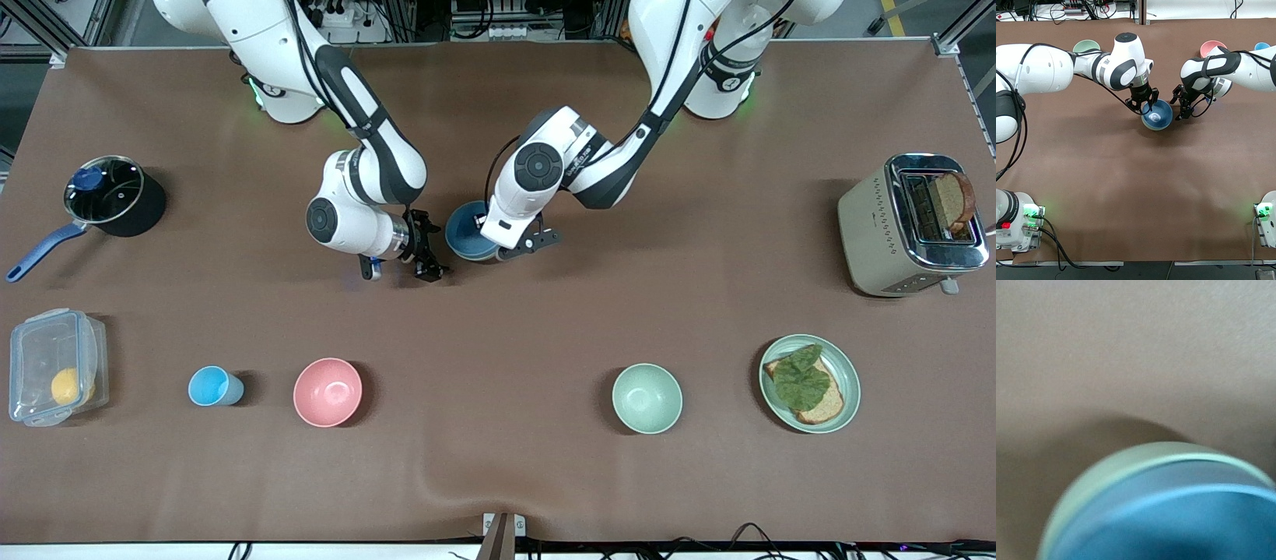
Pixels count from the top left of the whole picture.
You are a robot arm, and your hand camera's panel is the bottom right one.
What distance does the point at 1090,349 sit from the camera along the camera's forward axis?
0.204 meters

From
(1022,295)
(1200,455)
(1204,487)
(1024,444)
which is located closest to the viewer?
(1204,487)

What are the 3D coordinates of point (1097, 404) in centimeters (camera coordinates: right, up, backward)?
(-2.2, 0.8, -21.3)

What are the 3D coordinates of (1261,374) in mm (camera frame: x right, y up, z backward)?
(70, 25, -221)

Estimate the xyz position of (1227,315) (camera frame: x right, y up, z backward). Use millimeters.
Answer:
(47, 54, -208)

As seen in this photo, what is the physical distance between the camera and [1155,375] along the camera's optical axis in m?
0.213

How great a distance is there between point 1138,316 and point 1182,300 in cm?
2.4

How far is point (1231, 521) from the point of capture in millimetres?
205

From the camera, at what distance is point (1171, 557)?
212mm

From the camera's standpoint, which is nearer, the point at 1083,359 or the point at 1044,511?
the point at 1083,359

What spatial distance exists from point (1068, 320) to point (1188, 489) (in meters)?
0.109

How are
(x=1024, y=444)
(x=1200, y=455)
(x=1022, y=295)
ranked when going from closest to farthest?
(x=1200, y=455), (x=1022, y=295), (x=1024, y=444)

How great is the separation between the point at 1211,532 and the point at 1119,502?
8.5 cm

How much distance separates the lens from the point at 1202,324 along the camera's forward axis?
20.8cm

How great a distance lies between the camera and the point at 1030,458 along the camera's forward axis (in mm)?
218

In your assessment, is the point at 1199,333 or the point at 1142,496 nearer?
the point at 1142,496

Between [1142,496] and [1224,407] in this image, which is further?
[1224,407]

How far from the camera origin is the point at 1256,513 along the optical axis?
0.196 meters

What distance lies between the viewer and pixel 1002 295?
190 mm

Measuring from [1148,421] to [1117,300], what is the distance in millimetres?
67

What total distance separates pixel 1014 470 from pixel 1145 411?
0.084 m

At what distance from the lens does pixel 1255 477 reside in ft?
0.541

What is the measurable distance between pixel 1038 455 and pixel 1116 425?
0.158ft
